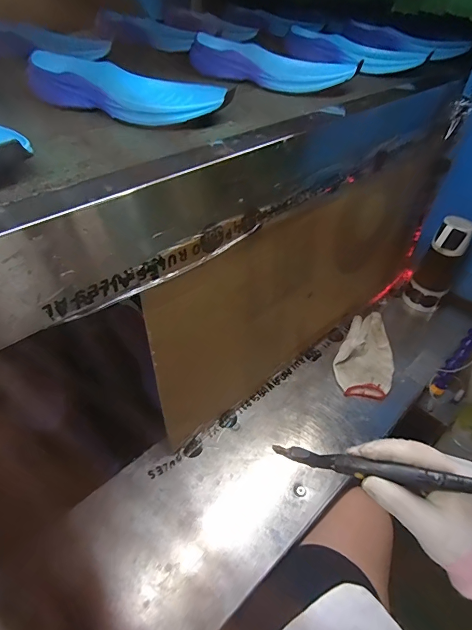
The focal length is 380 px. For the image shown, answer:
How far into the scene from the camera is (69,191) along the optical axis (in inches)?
12.36

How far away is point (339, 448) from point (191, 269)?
377mm

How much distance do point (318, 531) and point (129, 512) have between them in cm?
25.8

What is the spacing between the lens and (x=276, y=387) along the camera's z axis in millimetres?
675

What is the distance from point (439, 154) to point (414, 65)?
0.536 feet

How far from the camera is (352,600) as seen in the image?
1.103 feet

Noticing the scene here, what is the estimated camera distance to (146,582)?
0.46 m

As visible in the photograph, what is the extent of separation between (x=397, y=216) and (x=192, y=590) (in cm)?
72.8

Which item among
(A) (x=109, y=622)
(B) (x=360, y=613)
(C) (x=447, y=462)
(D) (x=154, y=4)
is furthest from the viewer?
(D) (x=154, y=4)

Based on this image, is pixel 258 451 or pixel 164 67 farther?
pixel 164 67

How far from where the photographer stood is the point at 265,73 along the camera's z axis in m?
0.55

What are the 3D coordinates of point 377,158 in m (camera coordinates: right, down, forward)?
(0.220, -0.243, 0.596)

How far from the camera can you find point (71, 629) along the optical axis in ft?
1.42

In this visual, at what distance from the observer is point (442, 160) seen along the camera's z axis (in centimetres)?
73.1

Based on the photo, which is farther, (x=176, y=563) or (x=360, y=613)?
(x=176, y=563)

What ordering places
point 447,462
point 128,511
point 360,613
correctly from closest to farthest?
point 447,462 → point 360,613 → point 128,511

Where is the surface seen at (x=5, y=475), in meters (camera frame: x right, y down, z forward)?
(-0.313, 0.217, 0.521)

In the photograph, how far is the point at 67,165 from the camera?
363 mm

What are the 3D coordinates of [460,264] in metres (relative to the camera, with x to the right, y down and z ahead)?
(0.489, -0.110, 0.836)

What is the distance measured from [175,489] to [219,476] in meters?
0.07

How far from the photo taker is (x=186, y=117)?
17.03 inches

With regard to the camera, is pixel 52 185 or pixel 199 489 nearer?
pixel 52 185

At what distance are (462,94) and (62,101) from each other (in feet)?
2.15
